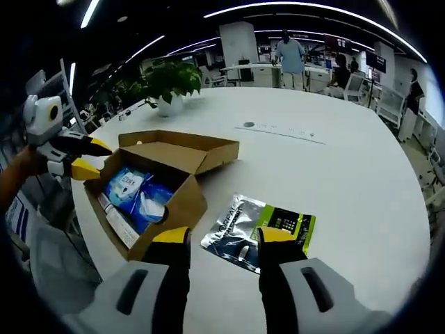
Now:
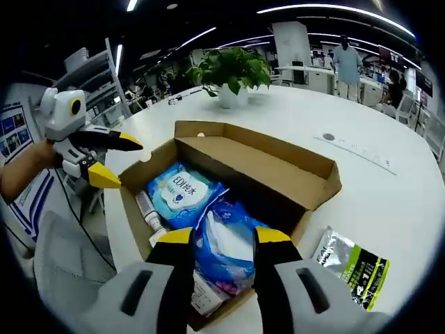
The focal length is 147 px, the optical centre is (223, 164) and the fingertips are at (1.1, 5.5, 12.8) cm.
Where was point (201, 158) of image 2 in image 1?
[138, 160]
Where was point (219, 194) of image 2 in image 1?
[146, 179]
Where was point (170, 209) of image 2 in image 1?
[120, 199]
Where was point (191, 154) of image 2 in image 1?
[132, 158]
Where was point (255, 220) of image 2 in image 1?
[168, 192]
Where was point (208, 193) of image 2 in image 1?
[142, 181]
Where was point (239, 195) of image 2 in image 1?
[161, 179]
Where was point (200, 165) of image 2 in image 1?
[138, 164]
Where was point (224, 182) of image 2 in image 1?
[151, 172]
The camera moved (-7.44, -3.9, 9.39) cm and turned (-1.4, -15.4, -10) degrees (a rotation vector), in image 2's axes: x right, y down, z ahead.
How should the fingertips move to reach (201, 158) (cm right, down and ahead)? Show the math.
Match in image 1: (138, 160)
Lens distortion: too large to triangulate
Depth ≈ 25.0 cm
Right of the camera = (x - centre x) · depth / focal length = (201 - 223) · 25.0 / 147 = -3.7 cm
Down from the camera = (y - centre y) · depth / focal length = (158 - 164) · 25.0 / 147 = -1.0 cm
From the fingertips = (right, down, depth) - fingertips = (-3.7, -1.0, 25.0) - (1.1, 5.5, 12.8) = (-4.8, -6.5, 12.2) cm
If I closed now, would that point be between the fingertips? no
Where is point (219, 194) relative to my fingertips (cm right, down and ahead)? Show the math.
Match in image 1: (146, 179)
Lens distortion: too large to triangulate
Depth ≈ 20.9 cm
Right of the camera = (x - centre x) · depth / focal length = (219 - 223) · 20.9 / 147 = -0.6 cm
Down from the camera = (y - centre y) · depth / focal length = (194 - 164) · 20.9 / 147 = 4.3 cm
From the fingertips = (right, down, depth) - fingertips = (-0.6, 4.3, 20.9) - (1.1, 5.5, 12.8) = (-1.7, -1.2, 8.1) cm
If I closed now, would that point be between the fingertips? no
